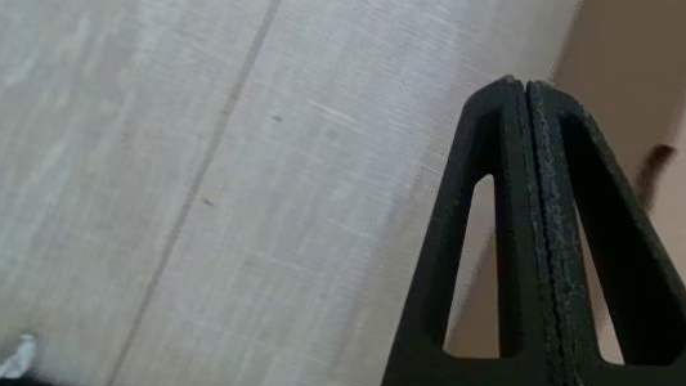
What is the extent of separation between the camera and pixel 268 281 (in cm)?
39.4

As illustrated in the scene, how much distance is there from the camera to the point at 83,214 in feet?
1.235

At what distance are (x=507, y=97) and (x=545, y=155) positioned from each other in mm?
12

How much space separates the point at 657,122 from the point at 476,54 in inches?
4.55

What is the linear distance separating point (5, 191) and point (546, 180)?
1.038 feet

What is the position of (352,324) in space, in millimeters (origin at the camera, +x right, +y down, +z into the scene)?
(6, 62, 405)

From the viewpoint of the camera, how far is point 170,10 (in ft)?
1.190

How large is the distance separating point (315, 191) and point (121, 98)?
0.093 m

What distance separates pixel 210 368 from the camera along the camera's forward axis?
0.399m

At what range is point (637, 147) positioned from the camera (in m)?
0.297

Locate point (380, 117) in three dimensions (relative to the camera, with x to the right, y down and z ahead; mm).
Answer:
(18, -35, 386)

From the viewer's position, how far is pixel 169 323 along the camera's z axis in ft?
1.285

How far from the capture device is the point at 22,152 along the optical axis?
1.203 feet

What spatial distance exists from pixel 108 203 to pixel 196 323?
0.219 ft

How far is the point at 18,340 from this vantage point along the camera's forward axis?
0.384 metres

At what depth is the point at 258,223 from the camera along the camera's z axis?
0.388 metres

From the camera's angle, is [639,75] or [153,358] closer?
[639,75]

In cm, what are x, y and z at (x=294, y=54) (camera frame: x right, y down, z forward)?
(-2.1, -6.2, 37.4)

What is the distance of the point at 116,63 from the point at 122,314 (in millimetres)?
111
